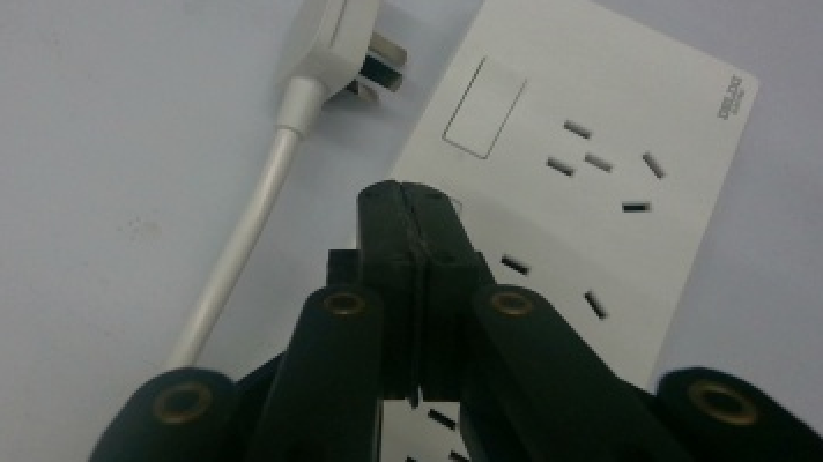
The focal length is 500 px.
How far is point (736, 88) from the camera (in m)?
0.146
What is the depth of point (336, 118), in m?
0.171
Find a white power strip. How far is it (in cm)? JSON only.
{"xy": [569, 181], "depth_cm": 14.0}
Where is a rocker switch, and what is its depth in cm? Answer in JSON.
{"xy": [484, 107], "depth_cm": 14.5}
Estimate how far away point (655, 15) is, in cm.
18.0
